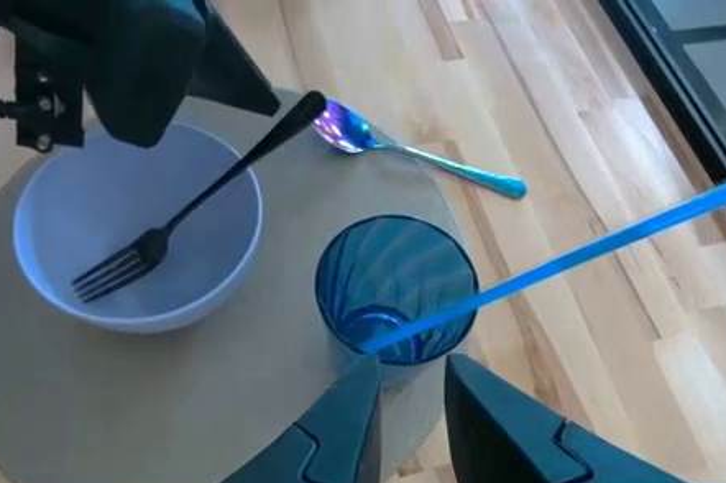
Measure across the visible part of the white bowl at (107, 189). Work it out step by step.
True span ≈ 14.5 cm
Opposite edges: (13, 237), (261, 222)
Span in the image = √((261 − 13)² + (237 − 222)²) = 248 px
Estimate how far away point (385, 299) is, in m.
0.374
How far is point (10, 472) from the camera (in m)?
0.329
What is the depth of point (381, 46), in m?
0.523
